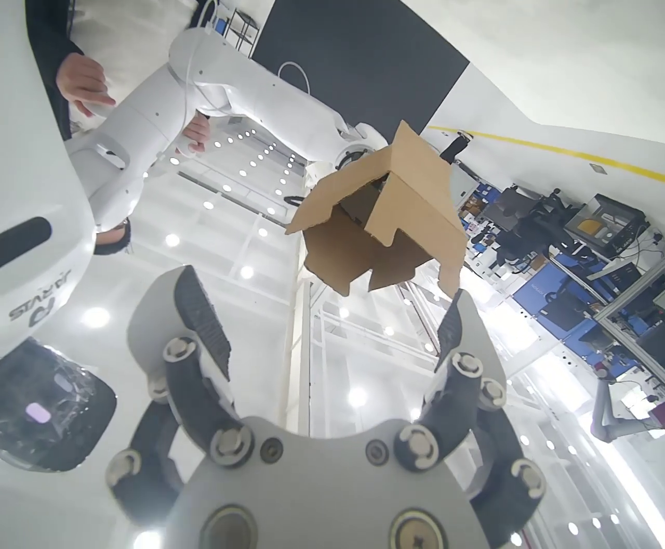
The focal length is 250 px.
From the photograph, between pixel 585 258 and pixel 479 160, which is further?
pixel 479 160

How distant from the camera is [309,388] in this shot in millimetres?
5860

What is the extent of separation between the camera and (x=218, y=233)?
8.108m

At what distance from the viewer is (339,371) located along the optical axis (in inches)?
271.35

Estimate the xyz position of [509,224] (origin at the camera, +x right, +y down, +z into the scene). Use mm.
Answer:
(2800, -796, 3643)

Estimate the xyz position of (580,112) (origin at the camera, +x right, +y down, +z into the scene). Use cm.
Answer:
(45.9, -29.7, 39.5)

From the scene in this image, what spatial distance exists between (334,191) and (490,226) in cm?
524.3

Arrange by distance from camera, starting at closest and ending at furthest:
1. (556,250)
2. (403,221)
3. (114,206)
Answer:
(403,221) → (114,206) → (556,250)

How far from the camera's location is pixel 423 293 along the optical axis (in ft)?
29.602

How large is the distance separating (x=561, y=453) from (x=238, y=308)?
9021 mm

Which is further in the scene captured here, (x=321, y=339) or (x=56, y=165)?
(x=321, y=339)

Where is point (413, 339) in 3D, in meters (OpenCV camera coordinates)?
(3.012, 2.070, 8.319)

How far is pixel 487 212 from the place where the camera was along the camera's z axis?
4.314 meters

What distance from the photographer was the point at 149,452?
0.222 ft

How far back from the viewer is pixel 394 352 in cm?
783.5

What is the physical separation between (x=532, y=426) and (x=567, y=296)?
592.1 cm

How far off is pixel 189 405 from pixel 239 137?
1085.6 centimetres

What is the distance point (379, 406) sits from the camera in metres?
6.487

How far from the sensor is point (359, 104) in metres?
0.987

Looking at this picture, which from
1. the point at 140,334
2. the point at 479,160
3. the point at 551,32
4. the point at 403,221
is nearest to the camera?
the point at 140,334

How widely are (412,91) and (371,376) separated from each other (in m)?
7.240

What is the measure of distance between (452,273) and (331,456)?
132 mm

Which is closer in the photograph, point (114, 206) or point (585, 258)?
point (114, 206)
